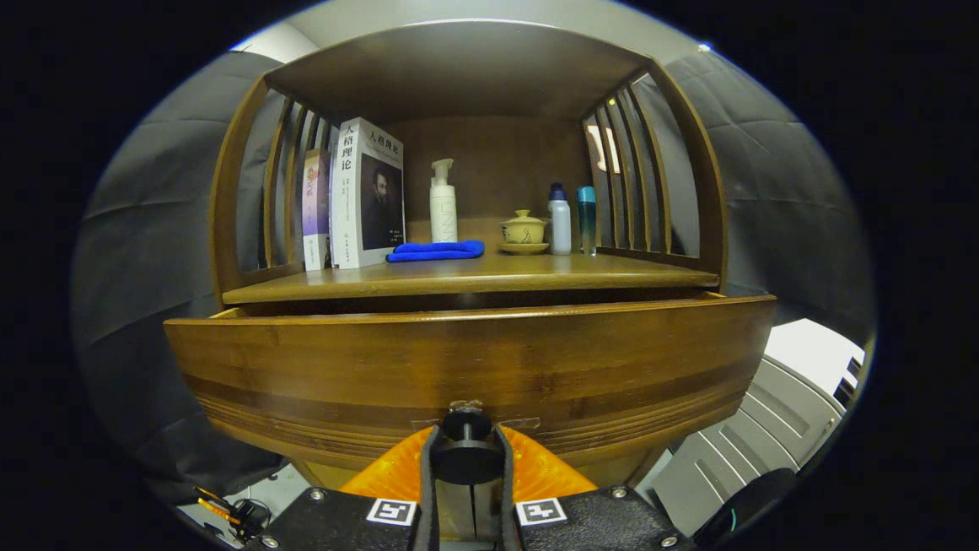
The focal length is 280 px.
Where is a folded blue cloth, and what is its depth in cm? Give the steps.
Position in the image: (437, 250)
Edges: (391, 253), (484, 248)
Size in pixels = √((484 − 391)² + (253 − 248)²) = 93 px
Physical size ≈ 14.1 cm
Distance = focal length × physical size ÷ size in pixels = 280 × 14.1 ÷ 93 = 42.5 cm
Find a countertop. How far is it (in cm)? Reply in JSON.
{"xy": [467, 273], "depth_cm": 23.4}
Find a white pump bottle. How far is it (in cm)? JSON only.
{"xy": [442, 206], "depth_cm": 41.7}
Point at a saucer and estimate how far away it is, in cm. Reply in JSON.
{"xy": [524, 249], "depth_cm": 42.1}
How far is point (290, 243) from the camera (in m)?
0.338
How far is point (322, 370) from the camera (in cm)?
14.5
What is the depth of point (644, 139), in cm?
25.7
